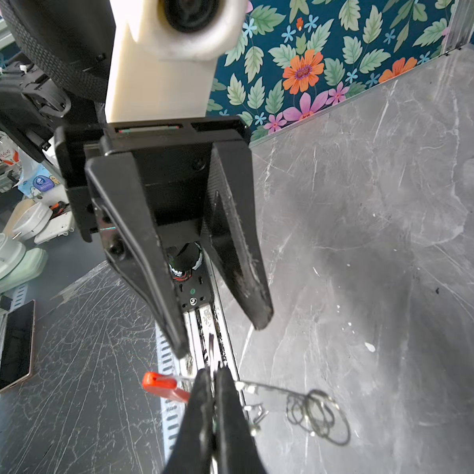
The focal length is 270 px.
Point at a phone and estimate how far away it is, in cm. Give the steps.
Pixel: (16, 367)
Edge pixels: (14, 385), (23, 305)
Size in the image = sqrt((23 - 14)**2 + (385 - 305)**2) = 81 px
True size ~ 16.0 cm
Depth = focal length * true size / size in the image = 270 * 16.0 / 81 = 53.3 cm
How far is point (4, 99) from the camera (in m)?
0.234
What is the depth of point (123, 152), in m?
0.116
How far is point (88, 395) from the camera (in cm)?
45.4
